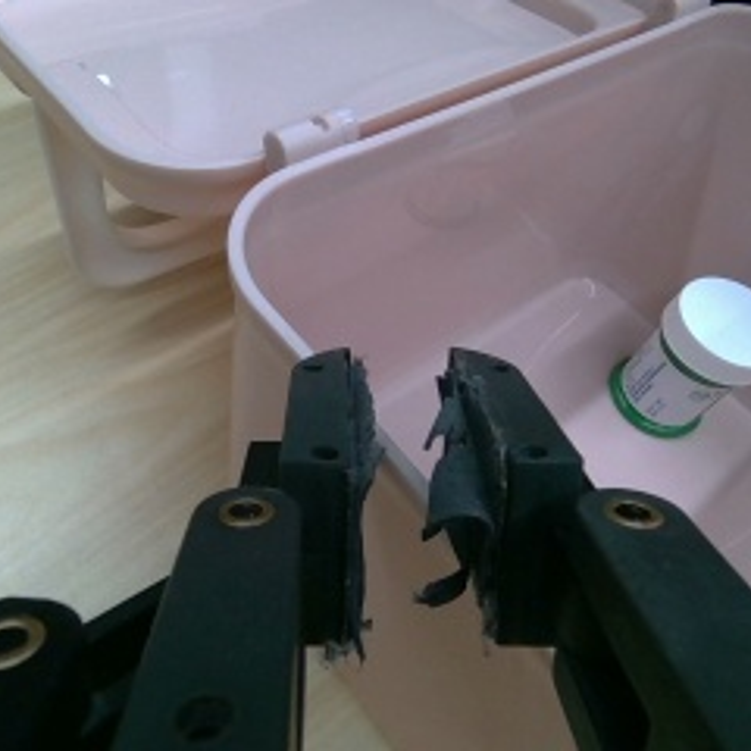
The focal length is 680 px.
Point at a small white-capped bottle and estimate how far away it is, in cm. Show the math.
Position in the image: (715, 348)
Opposite edges: (662, 324), (728, 390)
Apparent size = √((728 - 662)² + (390 - 324)²) = 93 px
Physical size ≈ 3.2 cm
Depth = focal length · physical size / apparent size = 680 · 3.2 / 93 = 23.4 cm
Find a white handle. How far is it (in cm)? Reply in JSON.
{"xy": [129, 245], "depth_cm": 23.6}
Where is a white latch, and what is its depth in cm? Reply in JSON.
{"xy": [323, 132], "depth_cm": 14.1}
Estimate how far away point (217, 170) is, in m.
0.143
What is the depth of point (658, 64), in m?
0.212
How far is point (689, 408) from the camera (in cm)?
25.6
